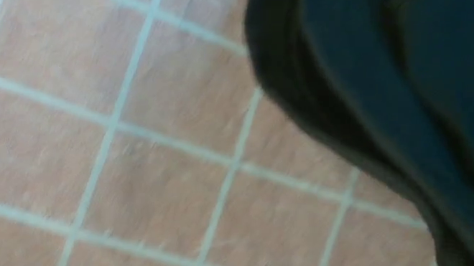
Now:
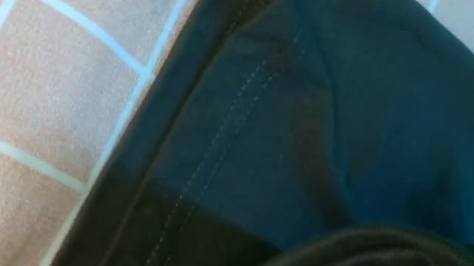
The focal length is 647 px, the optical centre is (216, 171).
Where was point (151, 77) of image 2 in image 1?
out of view
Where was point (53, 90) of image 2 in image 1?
out of view
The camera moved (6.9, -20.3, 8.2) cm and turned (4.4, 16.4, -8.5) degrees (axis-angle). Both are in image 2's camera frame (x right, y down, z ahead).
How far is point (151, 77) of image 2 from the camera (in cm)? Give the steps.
Same point in image 1: out of view, so can't triangulate
Depth by eye ≈ 18.7 cm
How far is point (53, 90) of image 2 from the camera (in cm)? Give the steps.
Same point in image 1: out of view, so can't triangulate
Depth by eye ≈ 17.1 cm
